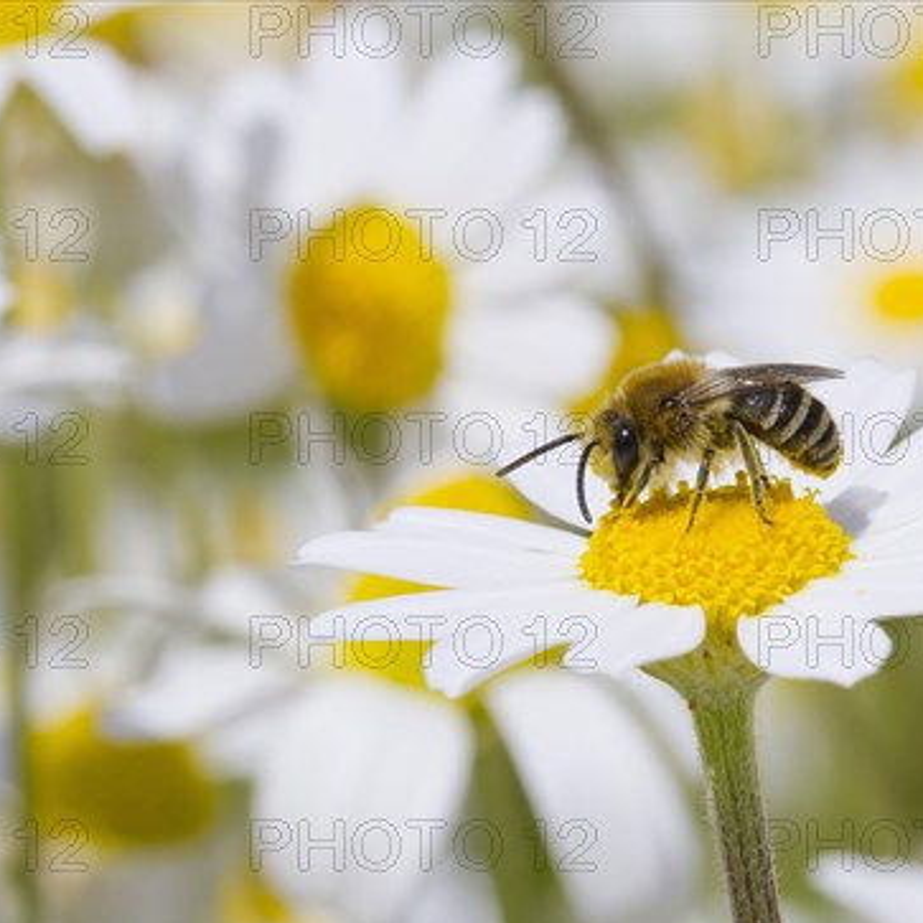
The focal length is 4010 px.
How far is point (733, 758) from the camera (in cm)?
14.5
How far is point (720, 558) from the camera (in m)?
0.149
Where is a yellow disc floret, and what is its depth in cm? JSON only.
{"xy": [715, 553], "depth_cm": 14.9}
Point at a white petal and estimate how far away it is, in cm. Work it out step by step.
Pixel: (433, 611)
Edge pixels: (308, 629), (588, 588)
Span in the image = sqrt((588 - 308)^2 + (629 - 588)^2) = 283 px
Actual span ≈ 1.0 cm
Distance = focal length * actual span / span in the image = 4010 * 1.0 / 283 = 14.2 cm
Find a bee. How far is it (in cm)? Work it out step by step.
Pixel: (703, 428)
Edge pixels: (499, 471), (827, 410)
Span in the image = sqrt((827 - 499)^2 + (471 - 410)^2) = 334 px
Actual span ≈ 1.3 cm
Distance = focal length * actual span / span in the image = 4010 * 1.3 / 334 = 15.6 cm
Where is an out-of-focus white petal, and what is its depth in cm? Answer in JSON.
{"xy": [601, 802], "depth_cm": 19.0}
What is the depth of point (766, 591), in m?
0.148
